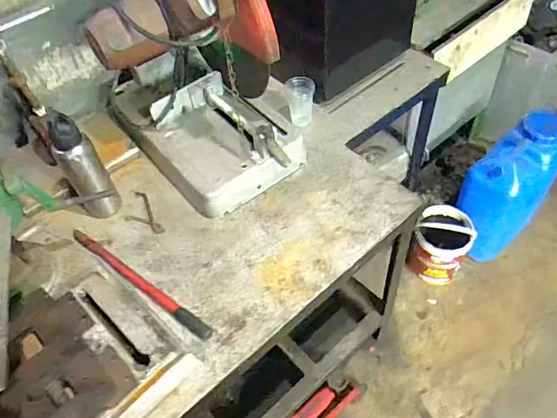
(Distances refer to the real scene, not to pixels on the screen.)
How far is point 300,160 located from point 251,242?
23.0cm

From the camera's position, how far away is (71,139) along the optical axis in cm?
84.6

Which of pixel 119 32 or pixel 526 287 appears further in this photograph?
pixel 526 287

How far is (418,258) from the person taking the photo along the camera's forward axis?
5.230 feet

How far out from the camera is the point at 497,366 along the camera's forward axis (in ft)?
4.769

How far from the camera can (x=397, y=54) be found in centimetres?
119.9

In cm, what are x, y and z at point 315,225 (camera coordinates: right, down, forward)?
(7.3, 3.3, 93.5)

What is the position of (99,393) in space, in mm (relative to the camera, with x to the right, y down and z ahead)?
(-256, 263, 669)

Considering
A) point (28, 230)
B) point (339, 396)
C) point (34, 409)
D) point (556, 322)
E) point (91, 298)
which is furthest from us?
point (556, 322)

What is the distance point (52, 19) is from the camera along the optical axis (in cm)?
107.1

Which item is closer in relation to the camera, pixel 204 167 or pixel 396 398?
pixel 204 167

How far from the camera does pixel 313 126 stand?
43.30 inches

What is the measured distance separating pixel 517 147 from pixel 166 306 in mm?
1151

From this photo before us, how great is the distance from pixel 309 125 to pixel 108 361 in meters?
0.670

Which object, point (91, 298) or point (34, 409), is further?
point (91, 298)

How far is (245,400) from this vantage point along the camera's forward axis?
1420 mm

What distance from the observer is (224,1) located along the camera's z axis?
0.703 metres

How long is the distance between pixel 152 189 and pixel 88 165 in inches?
7.02

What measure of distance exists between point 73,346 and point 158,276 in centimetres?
19.0

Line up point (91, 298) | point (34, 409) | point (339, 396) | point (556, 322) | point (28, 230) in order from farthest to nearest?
point (556, 322) > point (339, 396) > point (28, 230) > point (91, 298) > point (34, 409)

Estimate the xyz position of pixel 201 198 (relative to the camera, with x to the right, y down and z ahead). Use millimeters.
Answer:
(-151, -20, 915)

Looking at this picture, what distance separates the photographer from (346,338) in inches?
53.91

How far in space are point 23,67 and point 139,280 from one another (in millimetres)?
621
